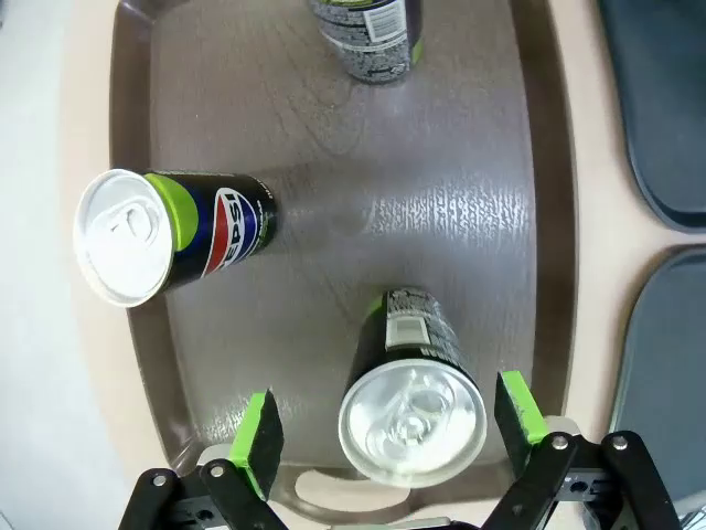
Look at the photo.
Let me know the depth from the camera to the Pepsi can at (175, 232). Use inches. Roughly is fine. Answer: 5
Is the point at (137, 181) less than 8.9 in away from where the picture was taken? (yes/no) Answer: Yes
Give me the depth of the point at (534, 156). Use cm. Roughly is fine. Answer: 22
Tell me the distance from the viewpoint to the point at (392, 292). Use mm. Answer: 238
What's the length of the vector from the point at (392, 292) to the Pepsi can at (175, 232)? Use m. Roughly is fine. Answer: 0.14
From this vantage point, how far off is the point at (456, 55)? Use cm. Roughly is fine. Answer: 21
